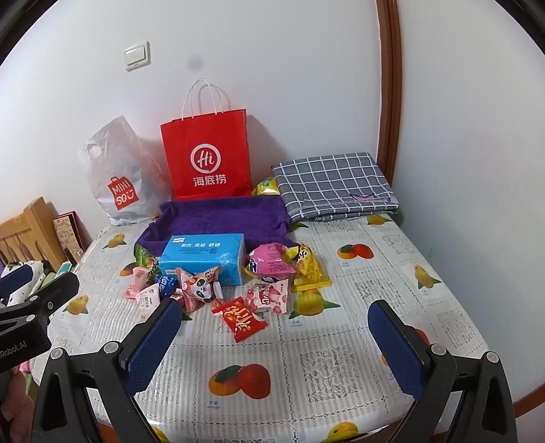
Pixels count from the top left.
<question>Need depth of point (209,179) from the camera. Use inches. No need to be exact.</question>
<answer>24 in.</answer>
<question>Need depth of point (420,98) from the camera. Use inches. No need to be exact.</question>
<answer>19 in.</answer>
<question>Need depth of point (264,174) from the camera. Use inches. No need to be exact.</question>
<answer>29 in.</answer>
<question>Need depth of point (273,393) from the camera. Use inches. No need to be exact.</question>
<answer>9 in.</answer>
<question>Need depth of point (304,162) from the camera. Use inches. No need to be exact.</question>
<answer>26 in.</answer>
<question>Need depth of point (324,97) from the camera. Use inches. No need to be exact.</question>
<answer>24 in.</answer>
